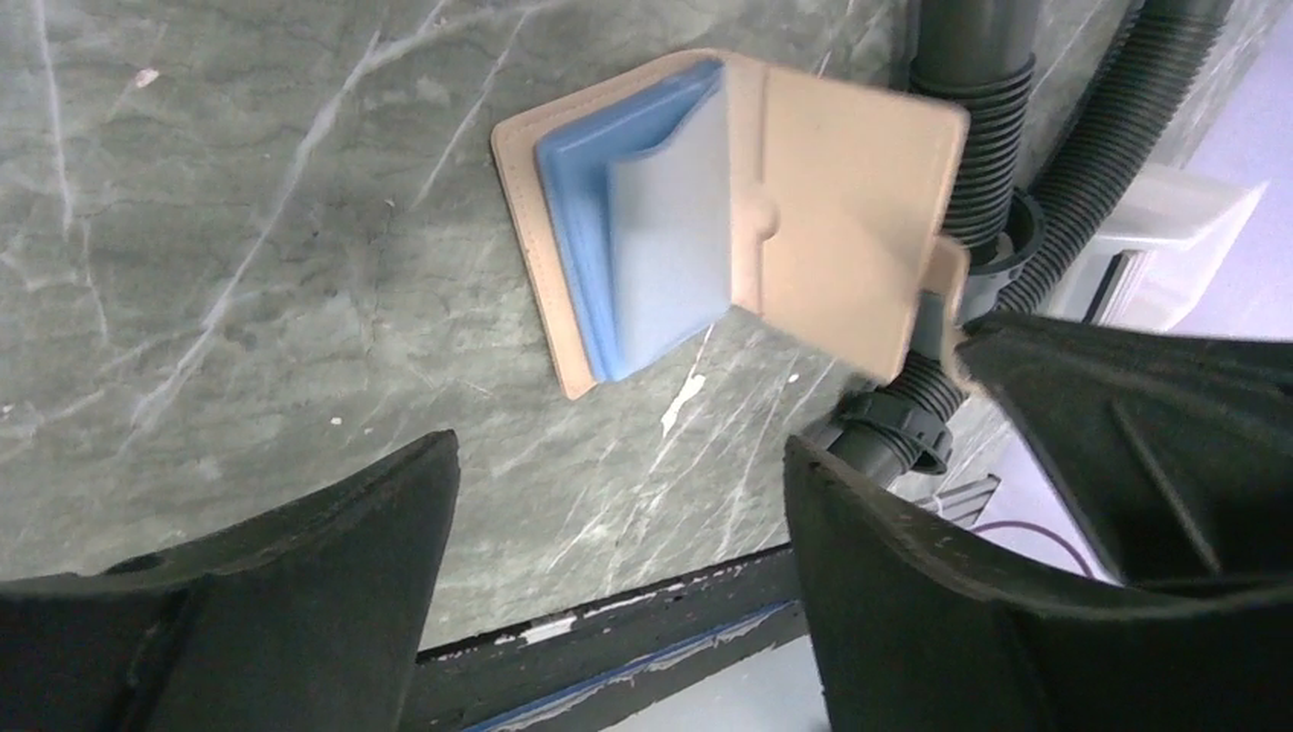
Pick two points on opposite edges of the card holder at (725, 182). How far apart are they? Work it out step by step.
Actual size ≈ 12.4 cm
Edges: (517, 230), (944, 207)
Apparent size = √((944 - 517)² + (230 - 207)²) = 428 px
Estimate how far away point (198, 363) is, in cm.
16.4
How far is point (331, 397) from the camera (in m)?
0.19
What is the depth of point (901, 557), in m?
0.08
